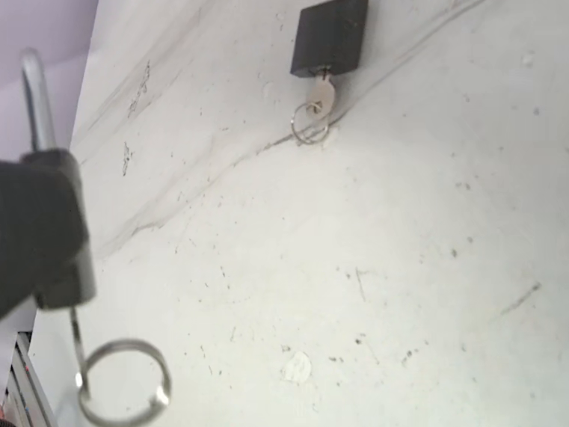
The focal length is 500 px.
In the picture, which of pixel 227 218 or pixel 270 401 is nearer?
pixel 270 401

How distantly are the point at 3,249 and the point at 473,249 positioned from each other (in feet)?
0.48

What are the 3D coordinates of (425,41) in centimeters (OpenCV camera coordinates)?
(4.8, -5.9, 20.4)

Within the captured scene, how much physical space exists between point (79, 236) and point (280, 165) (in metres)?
0.17

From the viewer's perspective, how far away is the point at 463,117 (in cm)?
18.9

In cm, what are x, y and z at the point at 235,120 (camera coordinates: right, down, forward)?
(-3.0, -4.9, 28.7)

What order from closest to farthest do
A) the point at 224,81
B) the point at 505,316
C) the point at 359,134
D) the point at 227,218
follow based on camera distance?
the point at 505,316, the point at 359,134, the point at 227,218, the point at 224,81

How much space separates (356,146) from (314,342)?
0.252 ft

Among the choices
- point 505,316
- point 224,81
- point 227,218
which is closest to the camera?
point 505,316

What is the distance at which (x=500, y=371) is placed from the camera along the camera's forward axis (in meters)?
0.17

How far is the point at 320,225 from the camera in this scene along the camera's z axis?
0.23 m

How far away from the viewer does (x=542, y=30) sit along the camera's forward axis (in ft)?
0.57

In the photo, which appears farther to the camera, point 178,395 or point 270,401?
point 178,395

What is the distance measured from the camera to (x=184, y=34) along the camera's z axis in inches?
13.82

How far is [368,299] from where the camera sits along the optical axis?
205 mm

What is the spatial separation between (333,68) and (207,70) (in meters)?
0.12

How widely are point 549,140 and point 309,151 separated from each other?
3.74 inches

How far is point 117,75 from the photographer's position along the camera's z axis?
44.2 cm

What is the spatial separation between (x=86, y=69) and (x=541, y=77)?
464mm

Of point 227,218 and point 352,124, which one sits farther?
point 227,218

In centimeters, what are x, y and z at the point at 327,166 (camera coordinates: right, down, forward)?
(1.6, -1.9, 23.1)

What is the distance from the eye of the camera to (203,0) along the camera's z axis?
0.34 meters

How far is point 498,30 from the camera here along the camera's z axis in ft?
0.60
